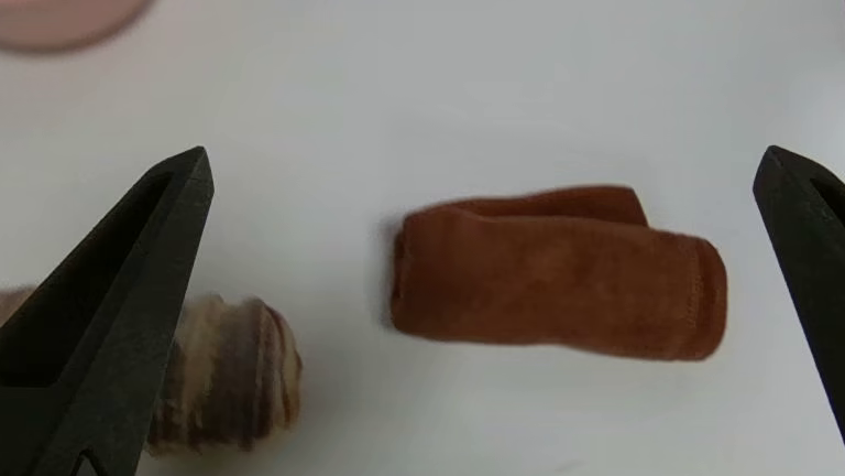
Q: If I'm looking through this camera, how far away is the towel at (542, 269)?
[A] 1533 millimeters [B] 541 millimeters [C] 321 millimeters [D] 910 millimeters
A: C
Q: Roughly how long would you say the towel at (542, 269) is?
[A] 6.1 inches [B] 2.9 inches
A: A
